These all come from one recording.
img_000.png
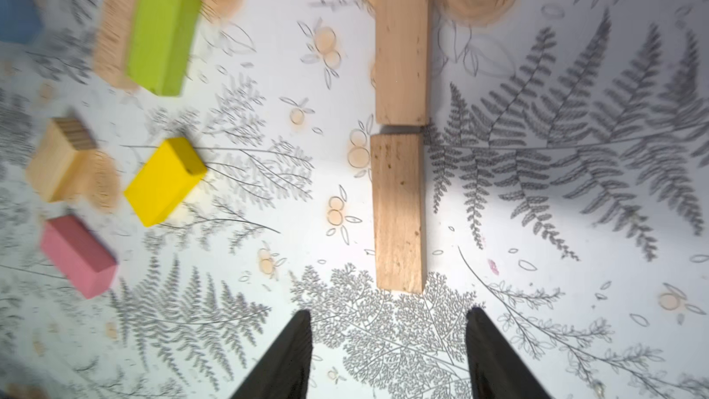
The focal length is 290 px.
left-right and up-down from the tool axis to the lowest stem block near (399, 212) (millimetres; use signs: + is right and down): [+6, -1]
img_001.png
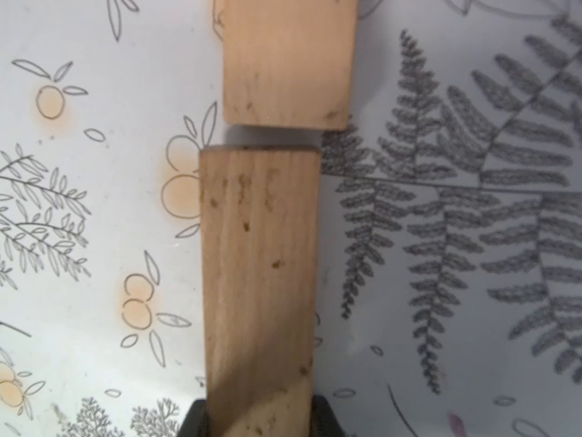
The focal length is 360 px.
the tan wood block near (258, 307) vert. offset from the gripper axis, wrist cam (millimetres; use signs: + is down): -35
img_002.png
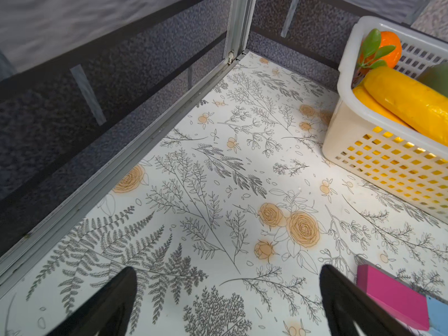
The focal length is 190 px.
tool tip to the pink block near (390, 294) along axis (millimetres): 50
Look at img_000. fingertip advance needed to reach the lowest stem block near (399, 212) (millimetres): 56
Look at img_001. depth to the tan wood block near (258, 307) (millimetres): 80
